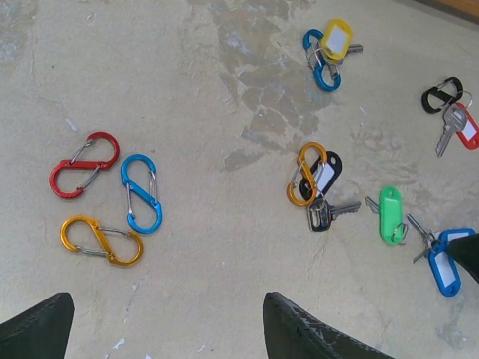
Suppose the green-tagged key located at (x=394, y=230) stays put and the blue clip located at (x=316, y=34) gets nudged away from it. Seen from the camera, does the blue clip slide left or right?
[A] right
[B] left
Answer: B
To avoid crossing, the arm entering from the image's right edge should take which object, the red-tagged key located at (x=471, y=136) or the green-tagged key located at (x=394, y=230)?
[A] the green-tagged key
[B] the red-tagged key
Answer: B
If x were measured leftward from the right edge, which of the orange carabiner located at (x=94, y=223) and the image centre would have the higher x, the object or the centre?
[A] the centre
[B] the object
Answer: B
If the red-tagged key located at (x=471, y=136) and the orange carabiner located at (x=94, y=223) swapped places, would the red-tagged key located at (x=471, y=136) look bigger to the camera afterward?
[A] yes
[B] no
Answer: A
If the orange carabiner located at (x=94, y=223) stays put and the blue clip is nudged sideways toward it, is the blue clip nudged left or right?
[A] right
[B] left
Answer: B
